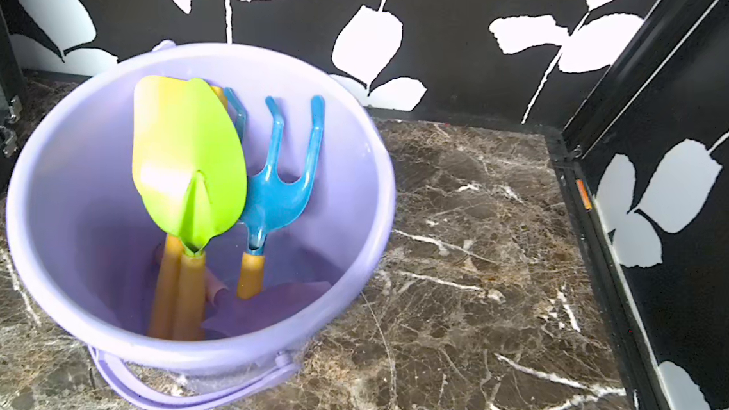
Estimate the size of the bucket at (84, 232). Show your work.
Real span ~ 20.6 cm
Edge pixels: (69, 332), (345, 89)
Span in pixels = sqrt((345 - 69)**2 + (332 - 89)**2) = 368 px
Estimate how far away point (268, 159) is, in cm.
32.8
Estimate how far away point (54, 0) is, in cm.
48.3
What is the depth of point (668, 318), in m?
0.446
